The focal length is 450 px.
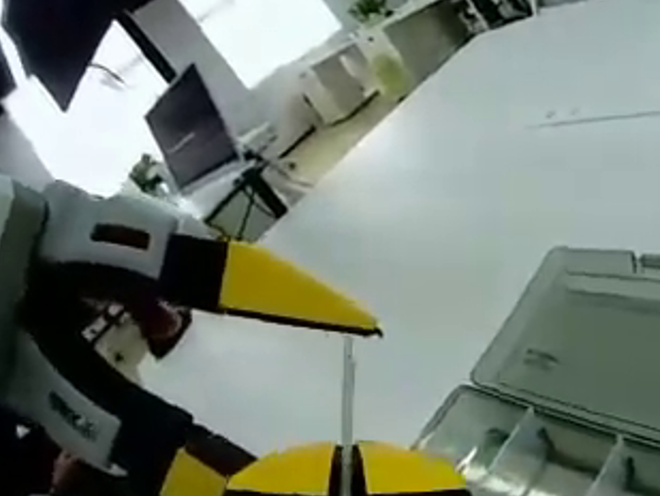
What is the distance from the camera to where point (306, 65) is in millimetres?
4976

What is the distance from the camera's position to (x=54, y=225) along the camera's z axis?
0.476 ft

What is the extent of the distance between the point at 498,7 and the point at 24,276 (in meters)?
4.29

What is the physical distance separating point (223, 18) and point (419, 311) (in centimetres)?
504.4

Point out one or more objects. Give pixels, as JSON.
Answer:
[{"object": "thin clear divider", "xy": [344, 375]}, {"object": "clear plastic compartment box", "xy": [584, 488]}]

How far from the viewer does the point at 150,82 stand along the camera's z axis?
13.044 feet

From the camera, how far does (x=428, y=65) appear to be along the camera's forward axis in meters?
3.75

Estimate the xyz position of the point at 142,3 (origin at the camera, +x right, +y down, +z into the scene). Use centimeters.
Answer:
(-203.8, -264.8, 406.5)

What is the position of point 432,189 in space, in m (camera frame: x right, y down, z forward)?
(0.134, -0.077, 0.578)

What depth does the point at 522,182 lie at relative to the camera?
45.6 centimetres

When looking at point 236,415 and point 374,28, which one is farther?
point 374,28

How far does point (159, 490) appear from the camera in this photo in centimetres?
12.1

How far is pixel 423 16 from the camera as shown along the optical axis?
3.68 metres

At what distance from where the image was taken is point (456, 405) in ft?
0.79

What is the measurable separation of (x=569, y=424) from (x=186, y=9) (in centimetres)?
523.3

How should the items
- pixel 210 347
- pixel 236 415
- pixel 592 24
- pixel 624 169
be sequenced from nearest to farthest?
pixel 624 169
pixel 236 415
pixel 210 347
pixel 592 24

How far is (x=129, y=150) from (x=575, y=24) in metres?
4.04

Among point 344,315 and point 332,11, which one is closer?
point 344,315
